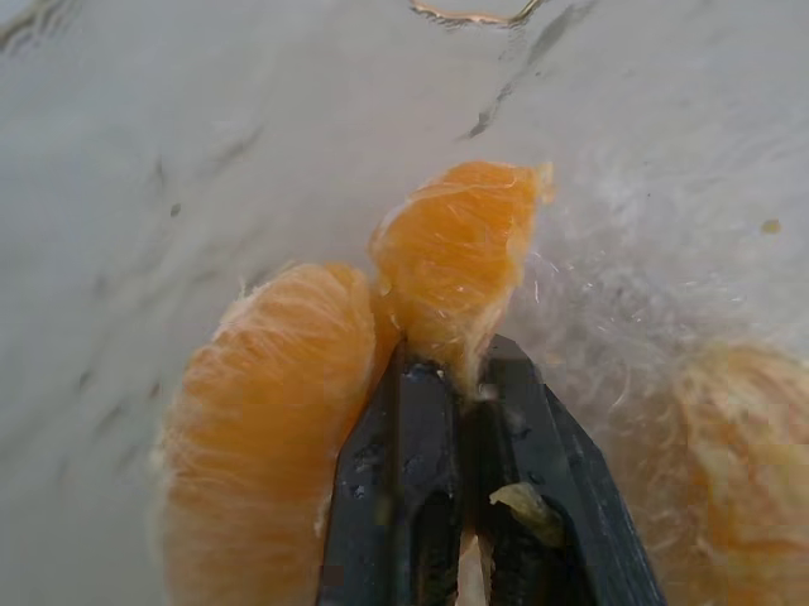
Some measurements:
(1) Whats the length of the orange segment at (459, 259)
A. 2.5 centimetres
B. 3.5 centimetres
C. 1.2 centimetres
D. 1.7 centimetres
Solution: B.
